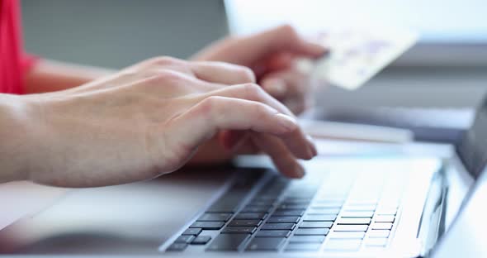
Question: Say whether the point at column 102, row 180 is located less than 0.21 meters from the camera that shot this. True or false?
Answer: False

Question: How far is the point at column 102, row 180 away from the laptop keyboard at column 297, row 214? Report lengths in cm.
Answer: The distance is about 9.5 centimeters.

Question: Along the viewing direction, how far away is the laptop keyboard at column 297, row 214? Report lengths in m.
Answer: It's roughly 0.508 meters from the lens.

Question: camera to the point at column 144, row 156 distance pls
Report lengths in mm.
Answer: Close to 498 millimeters.

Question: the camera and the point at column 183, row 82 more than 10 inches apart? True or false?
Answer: True

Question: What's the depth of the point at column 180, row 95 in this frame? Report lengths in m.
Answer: That's 0.540 meters.

